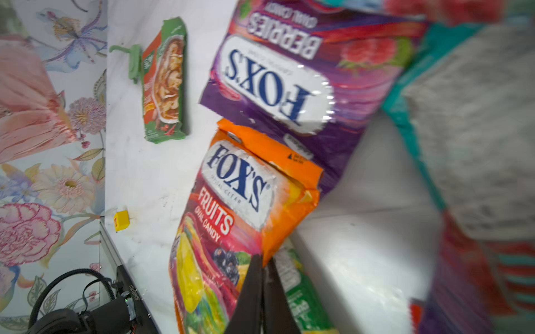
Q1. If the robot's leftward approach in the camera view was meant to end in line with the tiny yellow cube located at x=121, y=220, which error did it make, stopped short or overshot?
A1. Stopped short

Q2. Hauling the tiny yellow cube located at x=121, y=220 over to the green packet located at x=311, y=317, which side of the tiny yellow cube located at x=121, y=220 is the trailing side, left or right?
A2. Left

